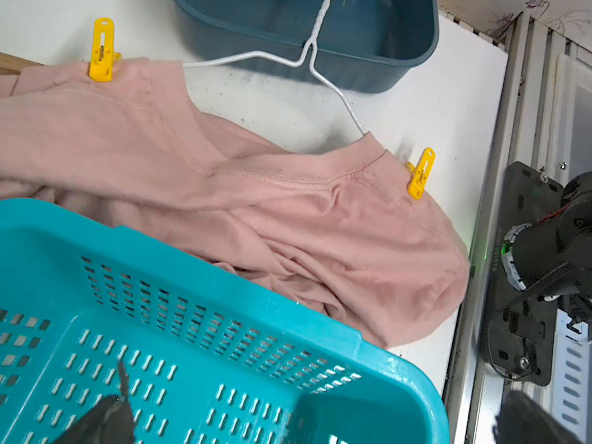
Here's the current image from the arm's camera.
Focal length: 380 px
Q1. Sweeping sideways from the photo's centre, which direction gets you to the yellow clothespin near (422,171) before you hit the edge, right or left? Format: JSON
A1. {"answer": "right"}

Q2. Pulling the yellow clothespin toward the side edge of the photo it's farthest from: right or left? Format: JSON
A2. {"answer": "left"}

